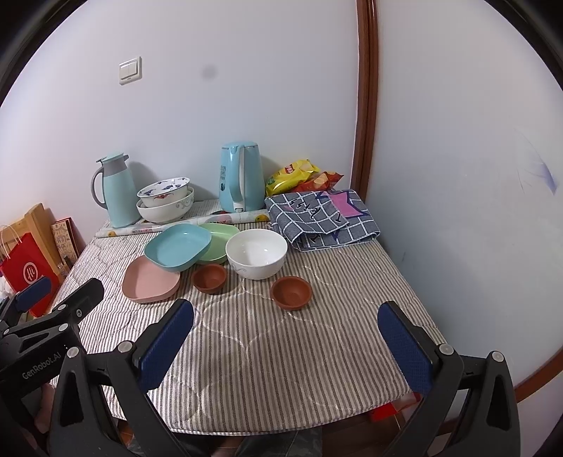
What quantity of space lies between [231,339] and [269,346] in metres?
0.064

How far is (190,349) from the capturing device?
0.294 m

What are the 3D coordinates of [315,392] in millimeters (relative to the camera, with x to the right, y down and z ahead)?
(40, 217, 249)

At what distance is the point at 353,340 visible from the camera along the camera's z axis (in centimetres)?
31.9

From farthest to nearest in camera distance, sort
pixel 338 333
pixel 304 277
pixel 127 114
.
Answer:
pixel 127 114, pixel 304 277, pixel 338 333

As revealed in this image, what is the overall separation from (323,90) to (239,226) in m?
0.537

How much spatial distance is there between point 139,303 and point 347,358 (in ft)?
1.326

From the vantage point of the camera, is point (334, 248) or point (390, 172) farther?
point (390, 172)

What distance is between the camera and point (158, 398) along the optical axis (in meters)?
0.213

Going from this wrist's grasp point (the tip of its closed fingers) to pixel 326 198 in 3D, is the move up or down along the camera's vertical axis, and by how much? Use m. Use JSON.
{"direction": "up", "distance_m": 0.150}

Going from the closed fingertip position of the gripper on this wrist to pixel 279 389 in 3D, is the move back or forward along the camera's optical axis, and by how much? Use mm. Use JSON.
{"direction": "forward", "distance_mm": 124}

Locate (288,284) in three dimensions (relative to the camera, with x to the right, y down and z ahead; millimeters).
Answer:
(3, 83, 395)

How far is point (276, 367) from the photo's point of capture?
28.2cm

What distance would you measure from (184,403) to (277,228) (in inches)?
17.14

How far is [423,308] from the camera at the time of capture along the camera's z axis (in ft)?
1.195

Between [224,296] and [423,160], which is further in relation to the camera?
[423,160]

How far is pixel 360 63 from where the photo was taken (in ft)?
1.763

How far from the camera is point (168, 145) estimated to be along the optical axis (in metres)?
0.602

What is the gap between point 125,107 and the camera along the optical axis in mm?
477

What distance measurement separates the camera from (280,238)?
45.1 cm

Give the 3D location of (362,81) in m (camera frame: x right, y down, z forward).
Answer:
(0.261, -0.545, 0.566)

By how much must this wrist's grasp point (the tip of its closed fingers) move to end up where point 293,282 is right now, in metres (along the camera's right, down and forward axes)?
(0.011, 0.044, 0.267)

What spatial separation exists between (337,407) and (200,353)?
0.224 metres

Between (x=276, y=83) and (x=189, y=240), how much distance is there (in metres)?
0.550

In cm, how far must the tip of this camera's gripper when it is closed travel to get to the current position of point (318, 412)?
22.5

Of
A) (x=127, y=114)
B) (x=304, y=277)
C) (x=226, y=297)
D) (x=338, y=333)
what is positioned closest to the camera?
(x=338, y=333)

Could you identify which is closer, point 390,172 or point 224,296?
point 224,296
